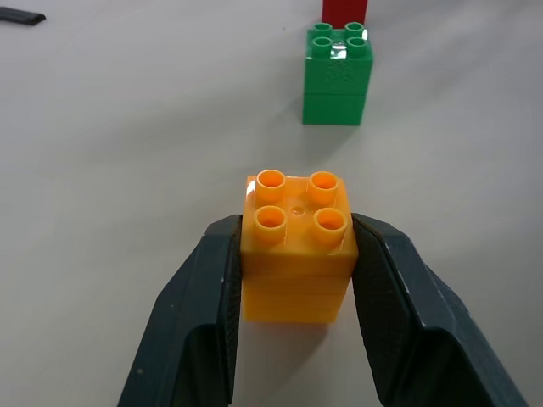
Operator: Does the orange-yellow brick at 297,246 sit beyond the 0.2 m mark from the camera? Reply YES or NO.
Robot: NO
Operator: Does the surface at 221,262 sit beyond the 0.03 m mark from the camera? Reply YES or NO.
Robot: YES
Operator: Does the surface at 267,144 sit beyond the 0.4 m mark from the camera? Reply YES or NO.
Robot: NO
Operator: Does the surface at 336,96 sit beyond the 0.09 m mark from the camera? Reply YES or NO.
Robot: YES
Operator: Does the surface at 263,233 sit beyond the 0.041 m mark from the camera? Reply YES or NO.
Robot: YES
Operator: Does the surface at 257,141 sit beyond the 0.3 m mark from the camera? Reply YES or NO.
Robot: NO
